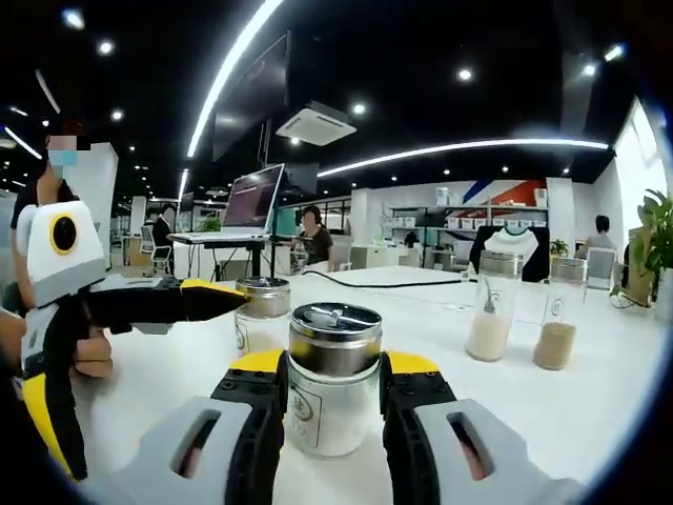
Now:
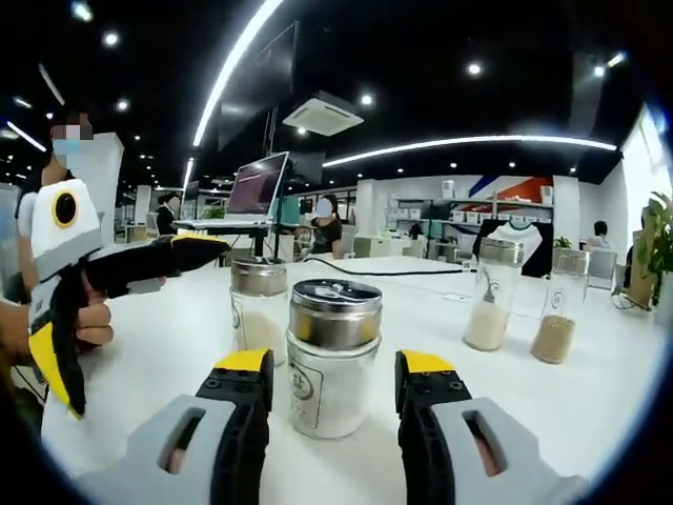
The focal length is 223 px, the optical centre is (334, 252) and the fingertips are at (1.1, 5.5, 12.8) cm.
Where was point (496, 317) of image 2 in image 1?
[498, 327]
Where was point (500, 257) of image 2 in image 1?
[500, 269]
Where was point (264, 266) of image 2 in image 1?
[268, 289]
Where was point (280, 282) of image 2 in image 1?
[284, 303]
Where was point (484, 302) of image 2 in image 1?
[484, 313]
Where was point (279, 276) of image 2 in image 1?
[282, 297]
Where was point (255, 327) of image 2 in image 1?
[260, 347]
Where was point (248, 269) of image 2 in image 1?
[252, 292]
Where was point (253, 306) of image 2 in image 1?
[258, 327]
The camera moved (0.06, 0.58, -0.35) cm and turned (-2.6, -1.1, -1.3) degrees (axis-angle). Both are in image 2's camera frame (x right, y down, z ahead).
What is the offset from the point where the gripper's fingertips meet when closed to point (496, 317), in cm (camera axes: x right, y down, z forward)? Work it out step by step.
Match in image 1: (498, 327)
Lens distortion: too large to triangulate
Depth: about 17.7 cm
Right of the camera: about 16.7 cm
Down from the camera: about 6.7 cm
From the fingertips = (right, down, depth) - fingertips = (16.7, 6.7, 17.7) - (1.1, 5.5, 12.8) = (15.6, 1.2, 4.9) cm
Between the fingers? no
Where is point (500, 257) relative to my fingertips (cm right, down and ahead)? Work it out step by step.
Match in image 1: (500, 269)
Lens distortion: too large to triangulate
Depth: about 17.5 cm
Right of the camera: about 16.4 cm
Down from the camera: about 0.6 cm
From the fingertips = (right, down, depth) - fingertips = (16.4, 0.6, 17.5) - (1.1, 5.5, 12.8) = (15.3, -4.9, 4.7) cm
Between the fingers? no
